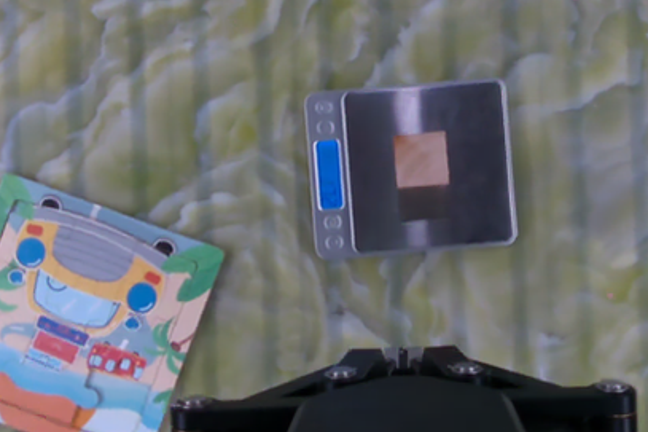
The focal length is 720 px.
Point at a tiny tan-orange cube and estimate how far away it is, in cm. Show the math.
Pixel: (422, 155)
Edges: (419, 134), (423, 185)
Apparent size = √((423 - 419)² + (185 - 134)²) = 51 px
True size ≈ 3.0 cm
Depth = focal length · true size / apparent size = 720 · 3.0 / 51 = 42.4 cm
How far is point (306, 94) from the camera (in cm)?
46.8
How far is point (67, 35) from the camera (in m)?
0.467
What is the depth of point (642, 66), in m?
0.469
